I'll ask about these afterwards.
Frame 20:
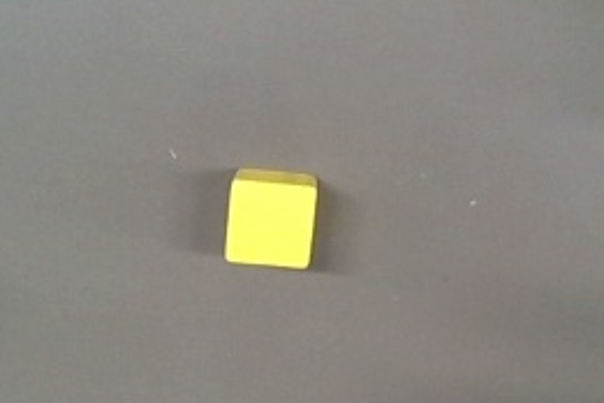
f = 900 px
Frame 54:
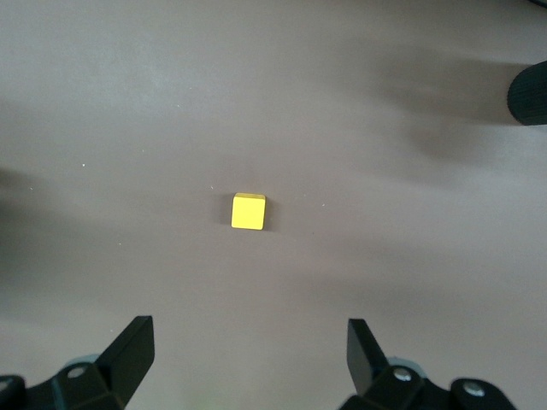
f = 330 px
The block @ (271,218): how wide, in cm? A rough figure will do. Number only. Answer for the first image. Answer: 5
